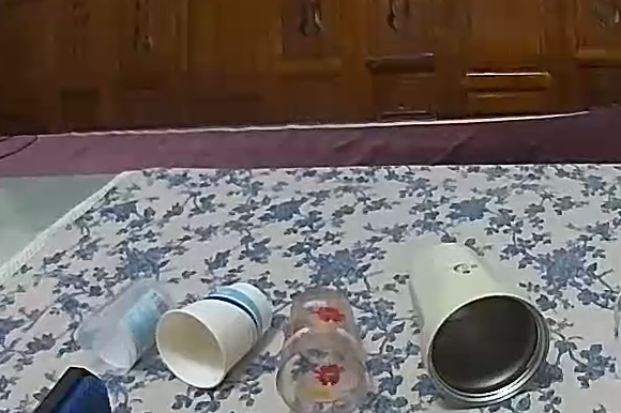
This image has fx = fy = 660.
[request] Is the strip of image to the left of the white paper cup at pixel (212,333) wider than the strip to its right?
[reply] no
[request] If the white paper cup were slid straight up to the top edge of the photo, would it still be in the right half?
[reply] no
